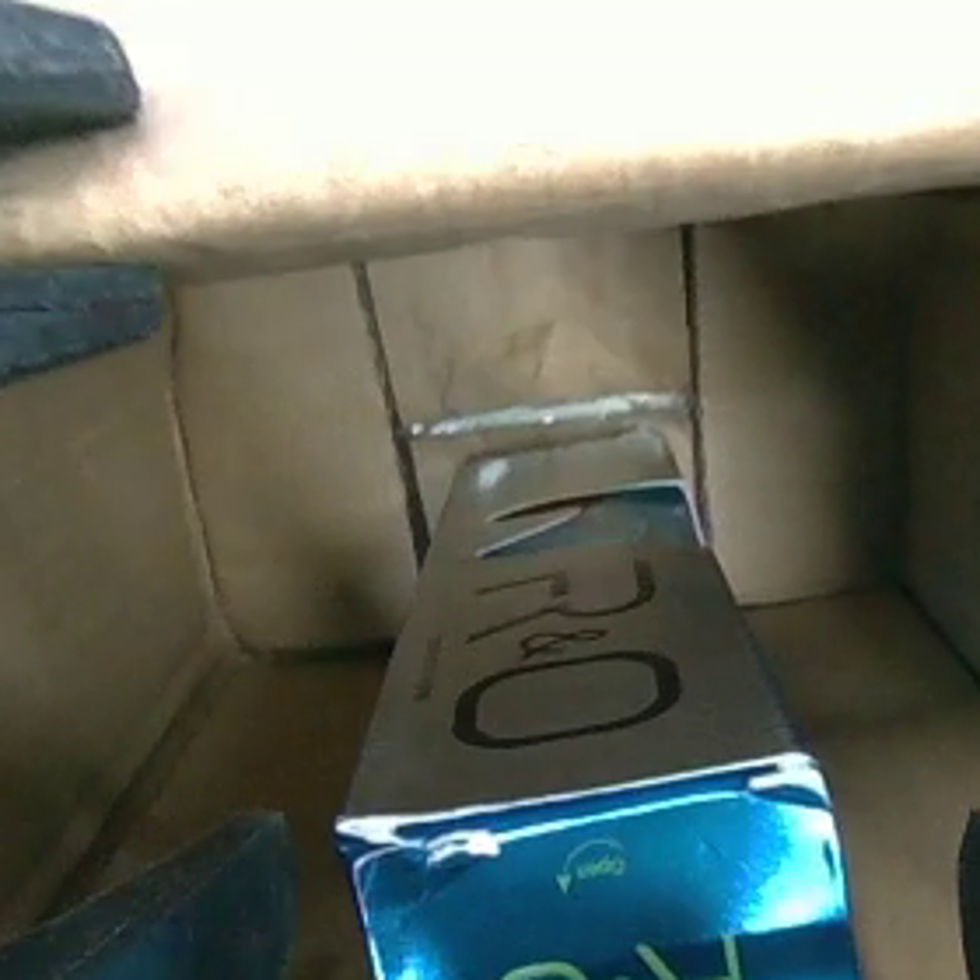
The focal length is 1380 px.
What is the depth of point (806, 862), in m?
0.134
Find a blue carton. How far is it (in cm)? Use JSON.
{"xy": [586, 838], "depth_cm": 13.3}
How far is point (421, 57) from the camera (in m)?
0.103
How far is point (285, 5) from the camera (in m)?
0.111
